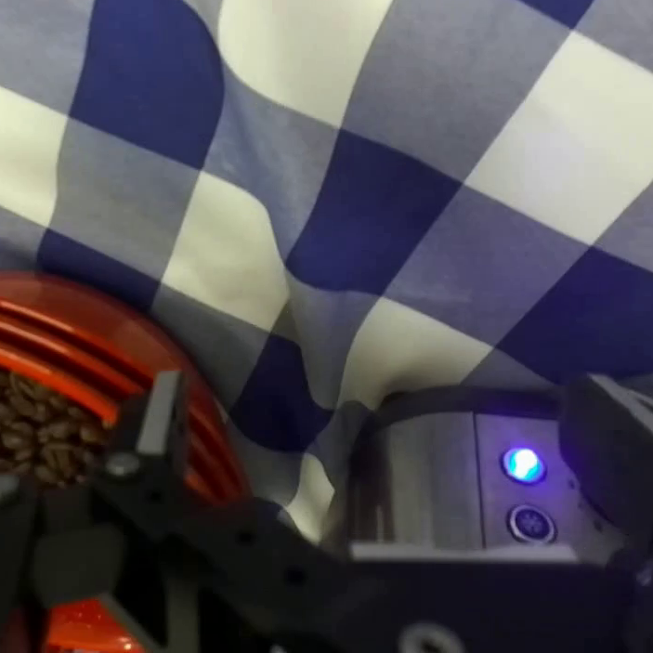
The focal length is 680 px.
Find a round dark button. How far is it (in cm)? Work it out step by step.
Position in the image: (529, 524)
Edge pixels: (509, 522), (555, 525)
Size in pixels = √((555 - 509)² + (525 - 522)²) = 46 px
Actual size ≈ 1.1 cm
Depth = focal length · actual size / size in pixels = 680 · 1.1 / 46 = 16.3 cm
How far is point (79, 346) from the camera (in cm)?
17.5
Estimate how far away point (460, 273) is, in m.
0.198
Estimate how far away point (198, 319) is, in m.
0.231
